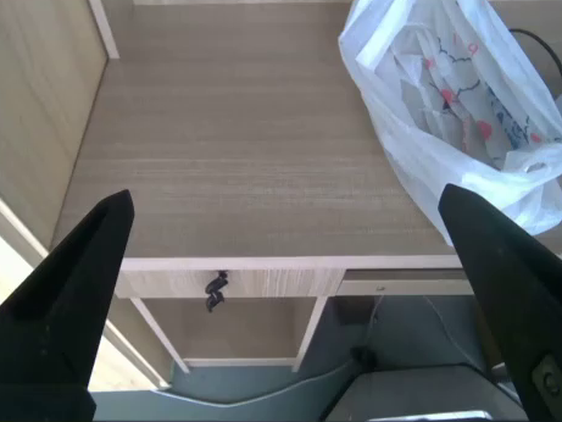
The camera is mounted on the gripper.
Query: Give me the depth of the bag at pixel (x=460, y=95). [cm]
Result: I'd say 52.9 centimetres.
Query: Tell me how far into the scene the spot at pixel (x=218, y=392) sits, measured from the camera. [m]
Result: 0.975 metres.
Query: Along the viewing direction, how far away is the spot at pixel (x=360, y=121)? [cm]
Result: Its depth is about 52.0 centimetres.
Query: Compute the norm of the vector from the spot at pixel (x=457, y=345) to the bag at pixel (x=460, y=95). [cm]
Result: Best guess: 76.8 centimetres.
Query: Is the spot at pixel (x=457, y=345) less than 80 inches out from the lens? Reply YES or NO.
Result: YES
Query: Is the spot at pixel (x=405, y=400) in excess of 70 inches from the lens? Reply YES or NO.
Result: NO
